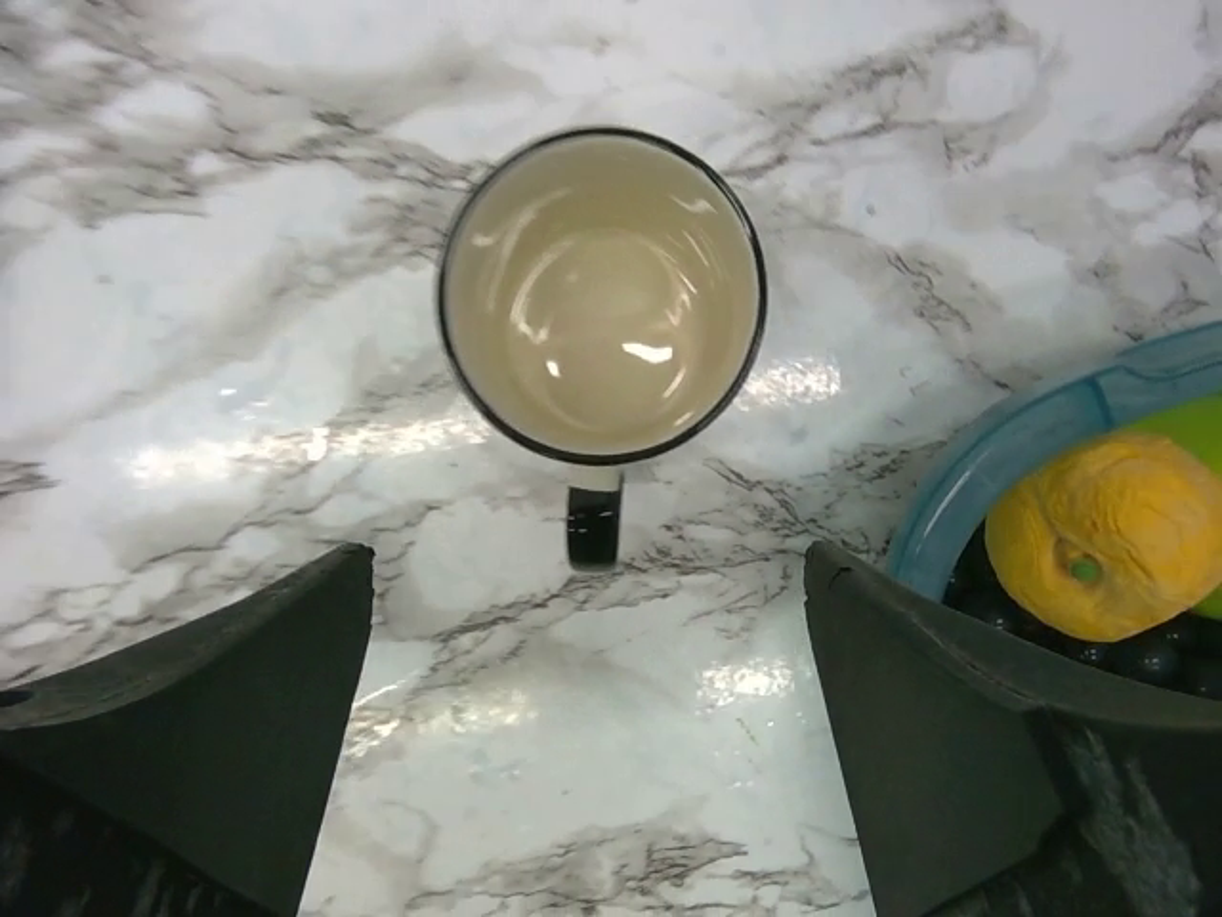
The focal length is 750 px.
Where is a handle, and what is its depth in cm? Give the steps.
Pixel: (596, 491)
Opposite edges: (568, 518), (619, 518)
Apparent size = 619 - 568 = 51 px
Real size ≈ 1.5 cm
Depth = focal length × real size / apparent size = 750 × 1.5 / 51 = 22.1 cm
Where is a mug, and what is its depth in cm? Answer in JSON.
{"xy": [604, 297], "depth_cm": 28.2}
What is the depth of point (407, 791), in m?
0.295
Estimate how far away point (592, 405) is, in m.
0.283
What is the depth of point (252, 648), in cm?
9.9
